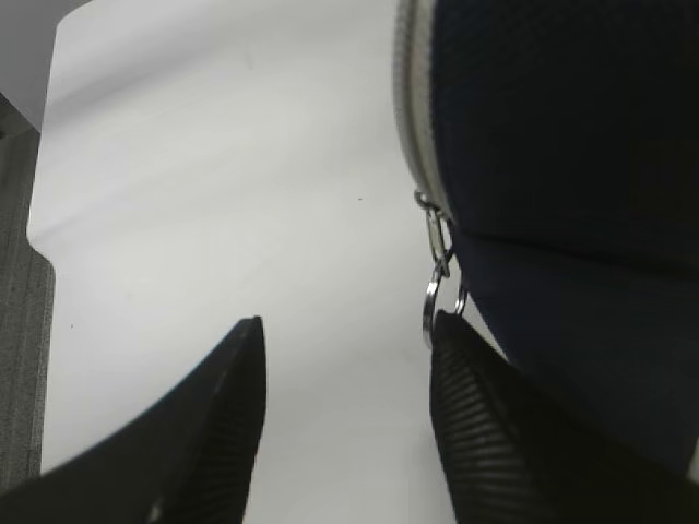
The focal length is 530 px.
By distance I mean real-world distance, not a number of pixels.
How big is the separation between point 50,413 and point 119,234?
0.391 ft

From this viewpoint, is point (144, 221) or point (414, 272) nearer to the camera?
point (414, 272)

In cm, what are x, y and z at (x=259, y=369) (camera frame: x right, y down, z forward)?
(-1.9, 2.6, 11.0)

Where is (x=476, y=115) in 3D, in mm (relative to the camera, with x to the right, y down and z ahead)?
(17, -18, 75)

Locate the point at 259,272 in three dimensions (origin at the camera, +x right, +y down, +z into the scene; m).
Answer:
(-0.047, 0.016, 0.275)

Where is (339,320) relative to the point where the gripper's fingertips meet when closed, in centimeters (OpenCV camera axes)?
(-0.4, 0.9, 11.6)

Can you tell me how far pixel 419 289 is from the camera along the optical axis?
0.234 m

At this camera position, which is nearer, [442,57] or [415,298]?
[442,57]

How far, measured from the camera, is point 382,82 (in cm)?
35.6

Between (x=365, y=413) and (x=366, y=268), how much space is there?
72 millimetres

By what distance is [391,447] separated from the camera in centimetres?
19.3

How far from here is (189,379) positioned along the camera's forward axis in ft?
0.296

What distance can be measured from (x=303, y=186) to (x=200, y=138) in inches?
4.65

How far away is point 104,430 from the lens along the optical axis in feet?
0.788

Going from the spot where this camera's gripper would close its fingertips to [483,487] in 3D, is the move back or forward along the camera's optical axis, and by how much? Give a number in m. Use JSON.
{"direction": "back", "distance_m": 0.037}

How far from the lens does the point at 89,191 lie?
0.386 meters

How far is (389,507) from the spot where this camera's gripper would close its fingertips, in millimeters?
87

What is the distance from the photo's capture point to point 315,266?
264 millimetres

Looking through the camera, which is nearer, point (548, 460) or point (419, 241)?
point (548, 460)

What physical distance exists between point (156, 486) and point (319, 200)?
0.240 meters

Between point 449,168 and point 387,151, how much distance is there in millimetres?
225

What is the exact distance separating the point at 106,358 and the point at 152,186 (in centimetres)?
13.5

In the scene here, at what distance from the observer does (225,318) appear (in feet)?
0.856

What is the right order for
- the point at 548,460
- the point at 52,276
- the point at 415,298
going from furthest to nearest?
1. the point at 52,276
2. the point at 415,298
3. the point at 548,460

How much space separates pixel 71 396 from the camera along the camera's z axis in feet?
0.854

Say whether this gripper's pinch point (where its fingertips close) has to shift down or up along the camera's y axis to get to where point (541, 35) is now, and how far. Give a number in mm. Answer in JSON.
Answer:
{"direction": "up", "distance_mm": 51}

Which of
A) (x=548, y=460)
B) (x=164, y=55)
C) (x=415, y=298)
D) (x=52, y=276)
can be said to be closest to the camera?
(x=548, y=460)
